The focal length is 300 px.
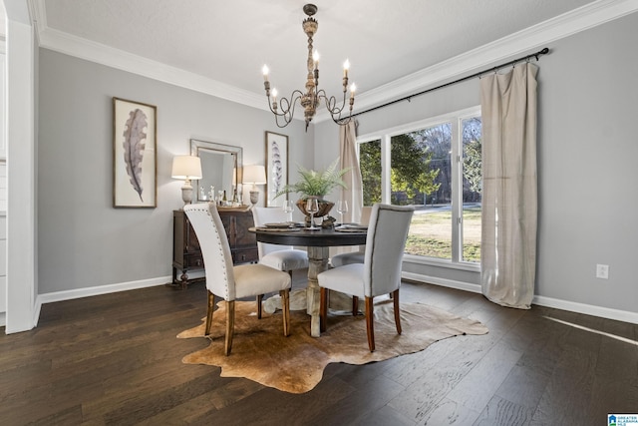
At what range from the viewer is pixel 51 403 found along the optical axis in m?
1.42

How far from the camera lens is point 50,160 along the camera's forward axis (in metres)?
2.93

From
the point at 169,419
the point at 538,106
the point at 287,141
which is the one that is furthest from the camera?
the point at 287,141

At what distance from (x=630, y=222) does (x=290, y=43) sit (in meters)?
3.43

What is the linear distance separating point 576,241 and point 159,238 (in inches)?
172

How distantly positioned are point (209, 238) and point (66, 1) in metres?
2.42

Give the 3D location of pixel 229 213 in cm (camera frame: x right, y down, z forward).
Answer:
(-110, 0, 366)

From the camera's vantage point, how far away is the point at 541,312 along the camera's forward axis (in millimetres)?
2652

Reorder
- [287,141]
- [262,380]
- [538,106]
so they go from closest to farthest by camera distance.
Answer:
[262,380]
[538,106]
[287,141]

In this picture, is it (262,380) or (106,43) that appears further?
(106,43)

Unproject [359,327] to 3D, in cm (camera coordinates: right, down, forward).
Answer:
(32, 90, 232)

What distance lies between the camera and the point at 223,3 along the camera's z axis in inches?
96.6

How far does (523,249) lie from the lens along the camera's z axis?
2.87 m

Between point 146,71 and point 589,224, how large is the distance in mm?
4819

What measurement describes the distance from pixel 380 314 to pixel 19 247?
2.91 meters

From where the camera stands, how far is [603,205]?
2543 millimetres

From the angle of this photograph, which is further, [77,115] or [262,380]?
[77,115]

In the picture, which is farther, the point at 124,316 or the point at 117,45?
the point at 117,45

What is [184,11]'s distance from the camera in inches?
101

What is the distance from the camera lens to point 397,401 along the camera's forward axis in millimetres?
1440

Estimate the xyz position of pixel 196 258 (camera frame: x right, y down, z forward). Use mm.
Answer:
(-1440, 541, 3494)

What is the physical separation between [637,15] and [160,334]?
4.50m

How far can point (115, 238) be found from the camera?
130 inches
